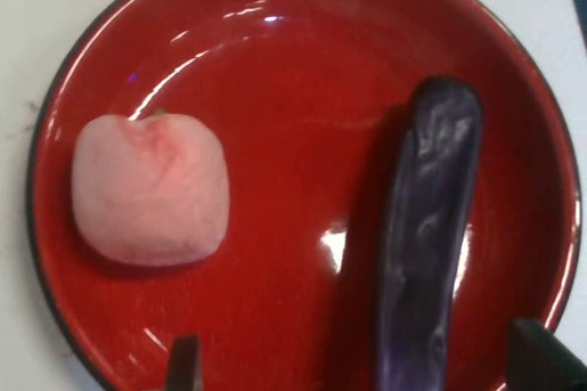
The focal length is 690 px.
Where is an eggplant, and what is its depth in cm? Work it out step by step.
Position in the image: (423, 267)
Edge pixels: (377, 262), (456, 272)
Apparent span = √((456 − 377)² + (272 − 262)²) = 80 px
Real span ≈ 3.2 cm
Depth = focal length × real span ÷ apparent span = 690 × 3.2 ÷ 80 = 27.6 cm
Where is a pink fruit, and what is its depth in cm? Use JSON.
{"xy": [152, 190], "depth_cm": 26.5}
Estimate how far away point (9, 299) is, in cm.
31.7
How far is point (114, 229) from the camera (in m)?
0.27
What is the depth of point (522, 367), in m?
0.16
